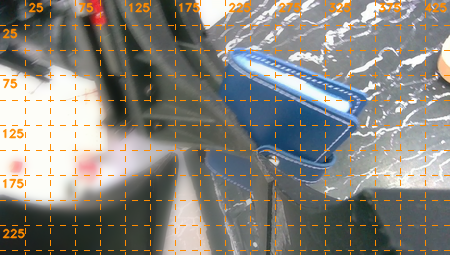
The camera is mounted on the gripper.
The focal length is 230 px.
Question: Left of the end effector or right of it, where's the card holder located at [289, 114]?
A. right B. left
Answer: A. right

